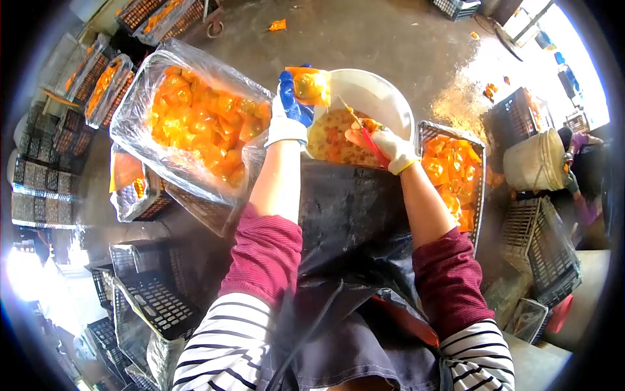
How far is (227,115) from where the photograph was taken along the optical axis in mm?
531

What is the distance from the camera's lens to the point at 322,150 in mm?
680

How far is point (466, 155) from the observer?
533 mm

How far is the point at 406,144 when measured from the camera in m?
0.34

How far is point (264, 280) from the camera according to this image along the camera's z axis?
20.9 centimetres

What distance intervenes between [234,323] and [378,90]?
0.60 m

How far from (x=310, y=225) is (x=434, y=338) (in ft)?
0.92

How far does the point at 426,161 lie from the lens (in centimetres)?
57.0

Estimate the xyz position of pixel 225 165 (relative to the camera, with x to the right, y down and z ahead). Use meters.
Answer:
(-0.256, -0.070, 0.537)

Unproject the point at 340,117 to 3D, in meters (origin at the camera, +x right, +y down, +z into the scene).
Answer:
(0.094, -0.256, 0.669)

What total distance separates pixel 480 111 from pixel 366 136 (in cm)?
97.0

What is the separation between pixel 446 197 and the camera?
56.0cm

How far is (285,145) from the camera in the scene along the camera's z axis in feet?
1.06

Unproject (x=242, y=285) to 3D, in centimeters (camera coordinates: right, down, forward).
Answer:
(-7.9, 10.6, 19.5)

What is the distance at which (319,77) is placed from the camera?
35.1cm

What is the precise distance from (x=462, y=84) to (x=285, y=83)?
1.08m

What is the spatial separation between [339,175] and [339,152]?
323 mm

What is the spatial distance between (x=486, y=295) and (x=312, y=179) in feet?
3.50
